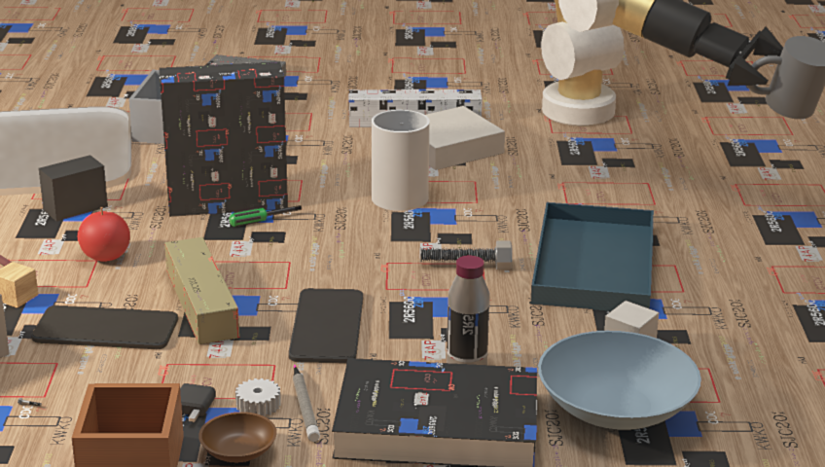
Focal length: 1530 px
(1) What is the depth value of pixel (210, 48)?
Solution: 2.59 metres.
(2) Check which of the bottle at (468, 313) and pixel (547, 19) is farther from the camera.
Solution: Pixel (547, 19).
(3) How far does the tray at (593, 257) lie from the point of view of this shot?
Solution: 1.93 metres.
